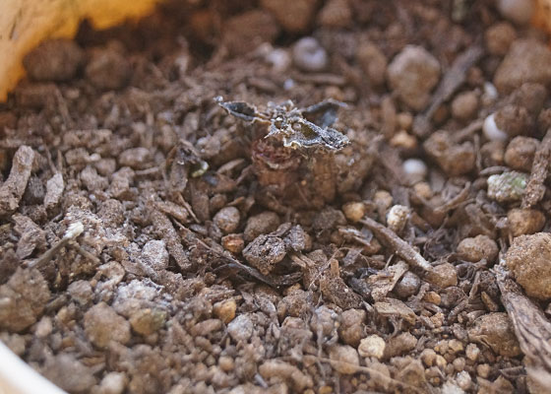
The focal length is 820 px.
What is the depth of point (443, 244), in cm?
13.4
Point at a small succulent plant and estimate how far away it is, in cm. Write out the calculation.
Position in the image: (294, 148)
Edge pixels: (219, 97), (335, 194)
Size in pixels = √((335 - 219)² + (194 - 97)²) = 151 px
True size ≈ 2.4 cm
Distance from the camera = focal length · true size / size in pixels = 820 · 2.4 / 151 = 13.0 cm
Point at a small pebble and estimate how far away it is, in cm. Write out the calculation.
Position in the image: (413, 76)
Edge pixels: (412, 45), (415, 109)
Size in pixels = √((415 - 412)² + (109 - 45)²) = 64 px
True size ≈ 1.2 cm
Distance from the camera = focal length · true size / size in pixels = 820 · 1.2 / 64 = 15.4 cm
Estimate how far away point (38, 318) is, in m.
0.114
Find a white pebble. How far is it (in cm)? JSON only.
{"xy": [309, 55], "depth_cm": 15.1}
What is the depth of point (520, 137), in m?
0.136
